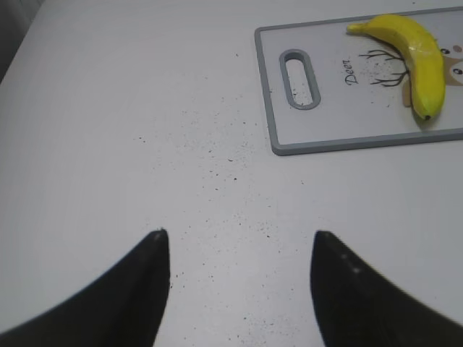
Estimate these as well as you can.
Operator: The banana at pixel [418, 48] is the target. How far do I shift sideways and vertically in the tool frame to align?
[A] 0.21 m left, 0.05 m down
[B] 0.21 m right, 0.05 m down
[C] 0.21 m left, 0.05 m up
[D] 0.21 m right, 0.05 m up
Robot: D
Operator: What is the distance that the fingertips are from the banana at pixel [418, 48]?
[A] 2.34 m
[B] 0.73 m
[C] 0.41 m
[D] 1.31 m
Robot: C
